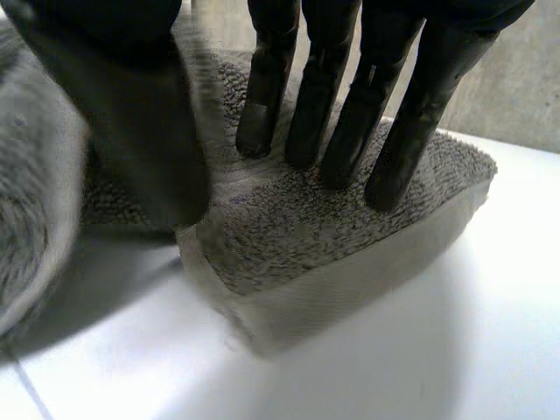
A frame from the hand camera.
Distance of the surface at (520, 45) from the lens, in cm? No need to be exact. 42
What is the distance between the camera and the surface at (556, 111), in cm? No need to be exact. 42
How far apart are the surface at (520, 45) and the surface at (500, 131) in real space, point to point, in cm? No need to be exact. 11
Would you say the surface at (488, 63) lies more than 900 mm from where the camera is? no
